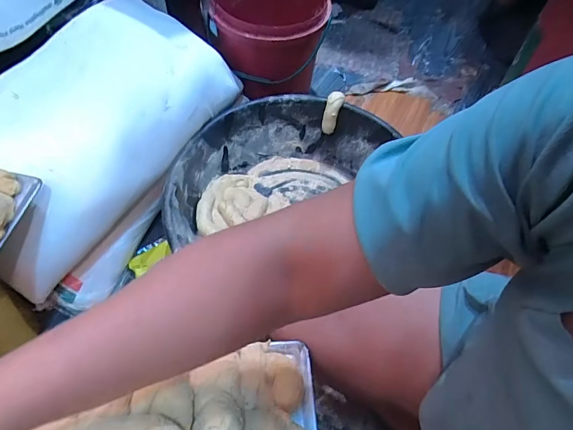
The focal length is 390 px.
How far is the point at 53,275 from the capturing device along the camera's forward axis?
0.75 metres

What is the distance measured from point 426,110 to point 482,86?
212mm

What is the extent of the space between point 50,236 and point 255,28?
0.59m

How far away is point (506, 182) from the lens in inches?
9.03

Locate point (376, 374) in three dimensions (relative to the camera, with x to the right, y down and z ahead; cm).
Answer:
(11.4, 20.1, 49.4)

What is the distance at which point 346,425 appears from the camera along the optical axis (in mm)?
735

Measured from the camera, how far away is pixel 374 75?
3.997 feet

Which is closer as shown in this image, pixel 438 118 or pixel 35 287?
pixel 35 287

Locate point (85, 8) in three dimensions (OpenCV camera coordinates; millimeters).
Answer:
(-457, -469, 888)

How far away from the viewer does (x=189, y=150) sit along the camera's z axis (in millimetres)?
865

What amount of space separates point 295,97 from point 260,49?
0.453 feet

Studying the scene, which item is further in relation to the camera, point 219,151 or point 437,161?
point 219,151

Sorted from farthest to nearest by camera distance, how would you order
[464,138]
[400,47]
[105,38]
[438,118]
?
[400,47] → [438,118] → [105,38] → [464,138]

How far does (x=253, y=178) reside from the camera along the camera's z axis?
100.8 centimetres

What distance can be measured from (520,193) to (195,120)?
0.77 meters

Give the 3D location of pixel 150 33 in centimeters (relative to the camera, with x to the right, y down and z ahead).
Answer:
(-29.2, -39.0, 83.9)

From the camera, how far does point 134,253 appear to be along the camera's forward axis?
0.88 metres

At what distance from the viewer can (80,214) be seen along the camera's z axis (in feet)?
2.50

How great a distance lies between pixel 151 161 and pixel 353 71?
28.04 inches

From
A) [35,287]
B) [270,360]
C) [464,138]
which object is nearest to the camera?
[464,138]

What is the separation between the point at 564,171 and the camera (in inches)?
8.20

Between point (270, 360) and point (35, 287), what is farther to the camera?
point (35, 287)

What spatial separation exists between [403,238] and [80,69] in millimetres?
785
